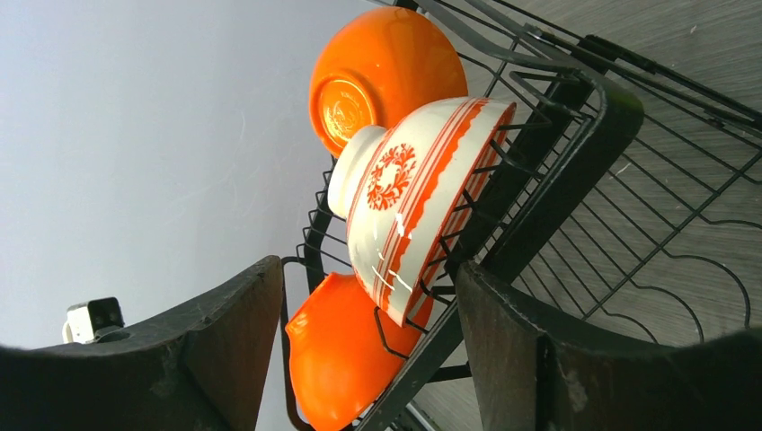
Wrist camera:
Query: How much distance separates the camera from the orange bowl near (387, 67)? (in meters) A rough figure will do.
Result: 0.22 m
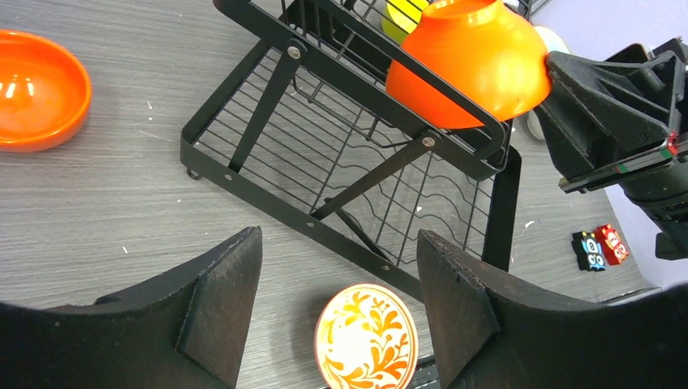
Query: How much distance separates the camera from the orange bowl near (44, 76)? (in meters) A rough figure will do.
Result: 0.33 m
